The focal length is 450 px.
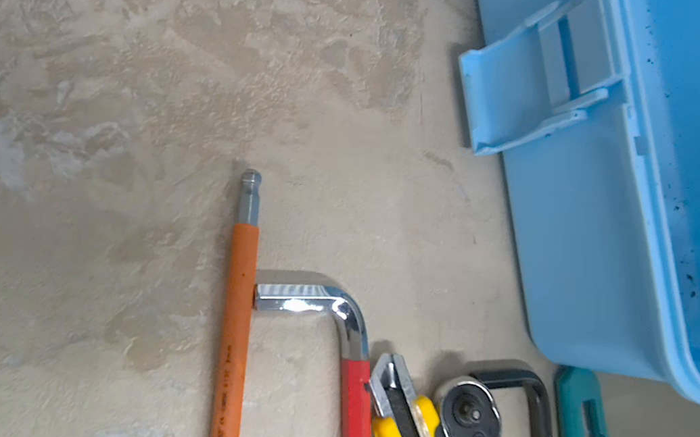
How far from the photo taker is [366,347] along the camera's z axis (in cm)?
19.3

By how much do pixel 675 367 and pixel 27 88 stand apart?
258 millimetres

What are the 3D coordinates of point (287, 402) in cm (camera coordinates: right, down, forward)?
(-2.7, 7.2, 18.1)

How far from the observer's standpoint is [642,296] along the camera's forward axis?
19.2 centimetres

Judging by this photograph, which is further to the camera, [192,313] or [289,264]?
[289,264]

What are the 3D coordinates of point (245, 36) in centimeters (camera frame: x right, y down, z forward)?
(-4.7, -7.4, 20.1)

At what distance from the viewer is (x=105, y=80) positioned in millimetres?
170

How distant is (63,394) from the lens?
144mm

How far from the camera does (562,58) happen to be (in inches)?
8.45

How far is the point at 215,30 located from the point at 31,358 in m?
0.141

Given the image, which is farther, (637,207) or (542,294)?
(542,294)

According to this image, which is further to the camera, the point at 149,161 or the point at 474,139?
the point at 474,139

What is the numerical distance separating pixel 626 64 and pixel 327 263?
13.6 cm

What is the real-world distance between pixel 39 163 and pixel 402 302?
0.159 metres

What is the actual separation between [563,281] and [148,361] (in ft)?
0.614

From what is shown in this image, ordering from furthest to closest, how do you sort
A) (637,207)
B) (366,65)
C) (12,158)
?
(366,65), (637,207), (12,158)

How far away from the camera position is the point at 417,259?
22.2 centimetres

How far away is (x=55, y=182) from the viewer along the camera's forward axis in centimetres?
15.5

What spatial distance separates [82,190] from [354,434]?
14.0 centimetres

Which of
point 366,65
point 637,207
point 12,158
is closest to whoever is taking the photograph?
point 12,158

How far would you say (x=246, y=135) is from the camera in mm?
193

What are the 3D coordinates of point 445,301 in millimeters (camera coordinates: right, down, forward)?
(44, 39, 226)

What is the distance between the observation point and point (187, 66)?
7.33 inches
